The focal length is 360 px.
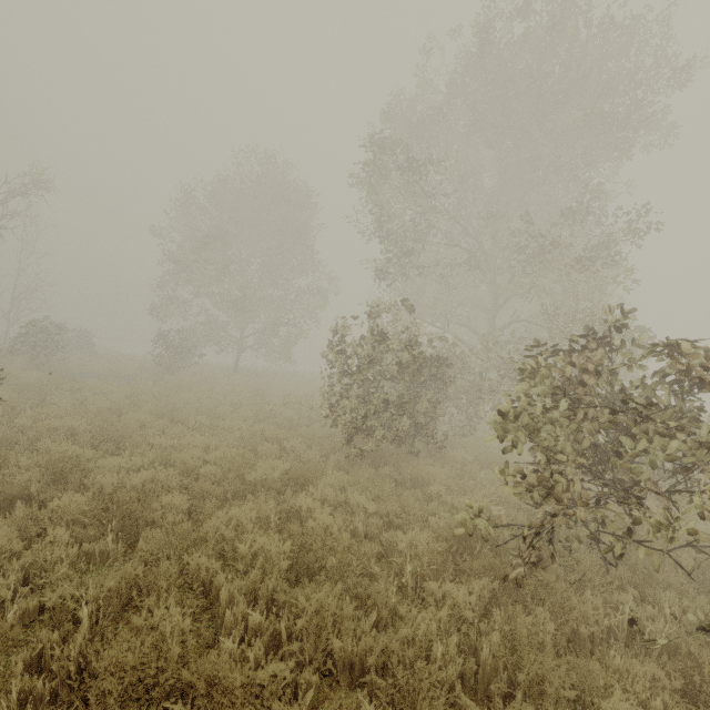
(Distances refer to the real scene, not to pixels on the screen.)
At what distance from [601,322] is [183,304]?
24.4 metres

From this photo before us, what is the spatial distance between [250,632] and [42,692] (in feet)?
5.02

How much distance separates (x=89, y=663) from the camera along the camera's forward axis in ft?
9.37

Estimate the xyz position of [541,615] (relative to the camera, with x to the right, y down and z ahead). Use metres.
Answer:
(1.98, 2.76, 3.76)

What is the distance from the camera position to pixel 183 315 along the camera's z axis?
24797 millimetres

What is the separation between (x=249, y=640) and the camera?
3385 mm

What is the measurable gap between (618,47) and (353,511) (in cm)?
1938

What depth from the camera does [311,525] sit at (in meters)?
4.75

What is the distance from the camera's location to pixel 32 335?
19.8 m

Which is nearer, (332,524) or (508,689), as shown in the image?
(508,689)

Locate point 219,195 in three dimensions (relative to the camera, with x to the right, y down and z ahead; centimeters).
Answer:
(-876, -1027, 2289)

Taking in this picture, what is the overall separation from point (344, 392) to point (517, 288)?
7884mm

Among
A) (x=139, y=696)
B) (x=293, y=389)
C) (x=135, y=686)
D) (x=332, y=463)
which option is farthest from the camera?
(x=293, y=389)

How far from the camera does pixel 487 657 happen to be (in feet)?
10.8

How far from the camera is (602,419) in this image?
4.53 metres

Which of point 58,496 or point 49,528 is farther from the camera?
point 58,496

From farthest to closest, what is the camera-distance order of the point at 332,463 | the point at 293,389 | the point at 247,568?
the point at 293,389
the point at 332,463
the point at 247,568

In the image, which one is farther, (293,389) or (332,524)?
(293,389)

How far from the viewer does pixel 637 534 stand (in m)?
5.68

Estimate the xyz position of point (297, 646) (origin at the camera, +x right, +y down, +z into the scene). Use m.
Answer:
(-0.51, 2.58, 3.14)

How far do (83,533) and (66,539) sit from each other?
314 millimetres

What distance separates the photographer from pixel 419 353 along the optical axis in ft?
28.5

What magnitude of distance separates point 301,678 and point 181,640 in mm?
1098
